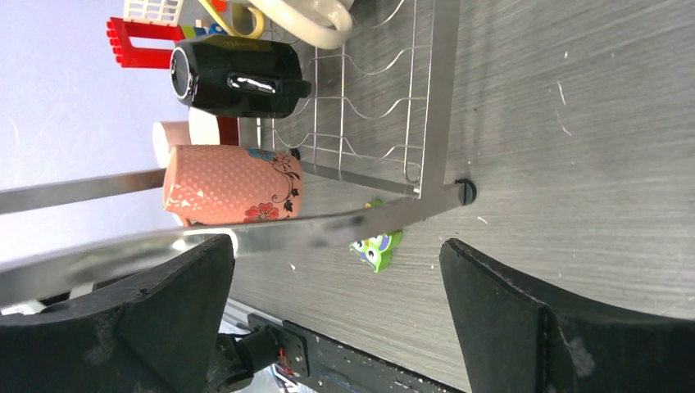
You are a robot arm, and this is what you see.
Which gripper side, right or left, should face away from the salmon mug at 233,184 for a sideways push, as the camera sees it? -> right
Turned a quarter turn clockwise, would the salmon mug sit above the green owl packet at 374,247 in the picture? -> yes
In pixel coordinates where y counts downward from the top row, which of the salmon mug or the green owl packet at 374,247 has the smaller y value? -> the salmon mug
